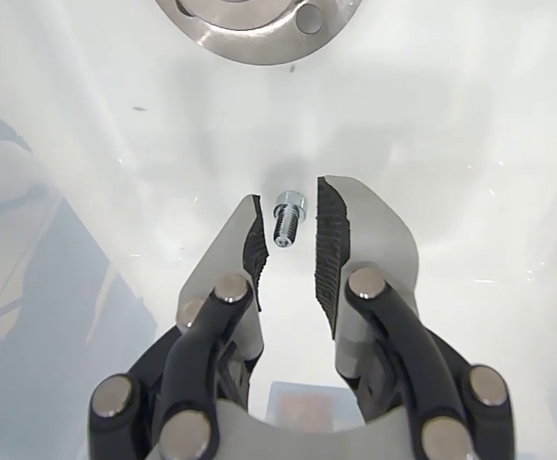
In camera coordinates, the small silver bolt at x=283, y=220 has a depth of 12 cm.
Looking through the camera, pixel x=417, y=196 is about 12 cm away.
In camera coordinates, pixel x=517, y=290 has a depth of 16 cm.
Measured point to point, pixel x=523, y=372 and the small silver bolt at x=283, y=220 are 21 cm apart.
